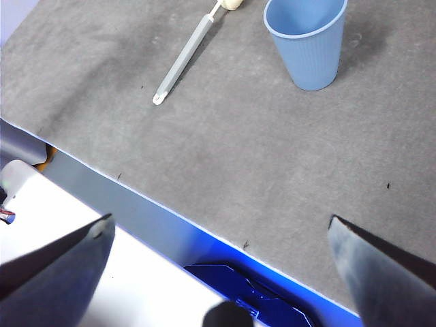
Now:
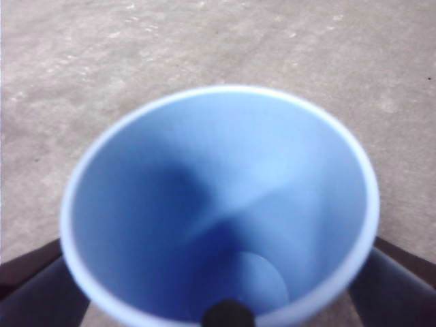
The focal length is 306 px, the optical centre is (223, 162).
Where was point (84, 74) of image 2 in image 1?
out of view
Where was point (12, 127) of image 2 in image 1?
[179, 33]
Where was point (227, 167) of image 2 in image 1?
[303, 10]
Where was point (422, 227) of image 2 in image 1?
[399, 26]
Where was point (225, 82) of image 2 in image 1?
out of view
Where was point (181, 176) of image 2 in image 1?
[287, 17]
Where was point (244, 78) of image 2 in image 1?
out of view
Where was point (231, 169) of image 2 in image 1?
[304, 11]
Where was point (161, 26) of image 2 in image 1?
out of view
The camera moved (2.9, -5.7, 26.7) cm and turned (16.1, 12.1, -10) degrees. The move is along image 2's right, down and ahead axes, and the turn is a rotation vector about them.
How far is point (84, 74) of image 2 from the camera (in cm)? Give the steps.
In image 1: out of view, so can't triangulate
Depth by eye: about 33.2 cm
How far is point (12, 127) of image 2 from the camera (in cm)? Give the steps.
In image 1: (179, 33)
Lens distortion: small
With the camera's turn undone = (179, 33) rotated by (-16.1, -12.1, 10) degrees = (132, 111)
Disparity in x = 132 - 12 = 120 px
Pixels from centre = 132 - 223 = -91 px
Depth = (focal length * move right - pixels from centre * move ahead) / disparity = (306 * 2.9 - (-91) * 26.7) / 120 = (887.4 - (-2429.7)) / 120 = 3317.1 / 120 = 27.6 cm
